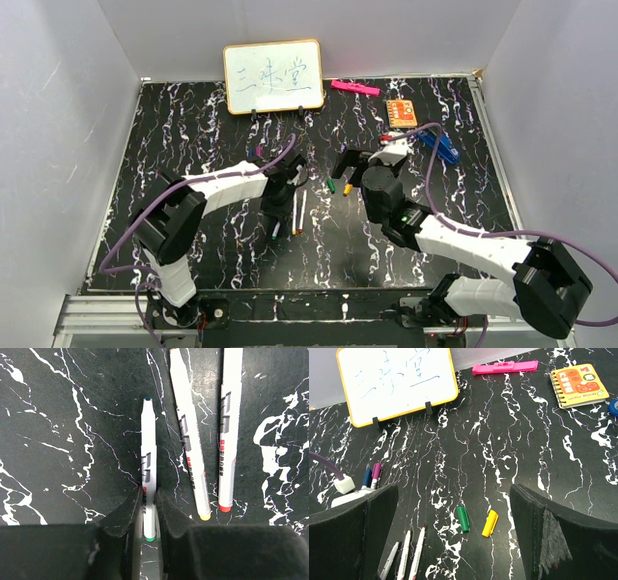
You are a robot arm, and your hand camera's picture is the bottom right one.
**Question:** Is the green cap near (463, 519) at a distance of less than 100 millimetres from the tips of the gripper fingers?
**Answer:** No.

